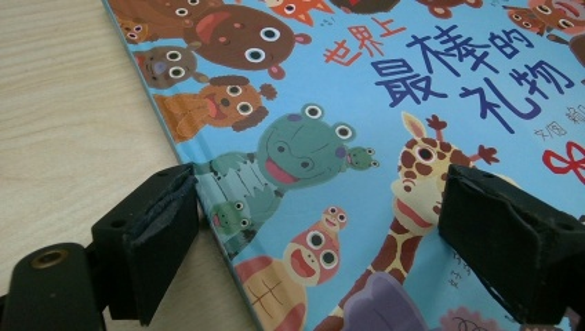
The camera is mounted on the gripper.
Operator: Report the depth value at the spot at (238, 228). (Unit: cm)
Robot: It's roughly 8.7 centimetres from the lens.
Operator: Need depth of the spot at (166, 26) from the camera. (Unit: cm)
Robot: Approximately 13.9 centimetres.
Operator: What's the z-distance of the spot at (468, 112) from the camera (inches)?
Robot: Its depth is about 4.9 inches.
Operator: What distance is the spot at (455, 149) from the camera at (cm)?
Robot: The depth is 10.8 centimetres.
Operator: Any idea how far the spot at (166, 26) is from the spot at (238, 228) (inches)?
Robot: Straight line: 4.2 inches.
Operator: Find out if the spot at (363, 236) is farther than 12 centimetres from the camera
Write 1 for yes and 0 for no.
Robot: 0
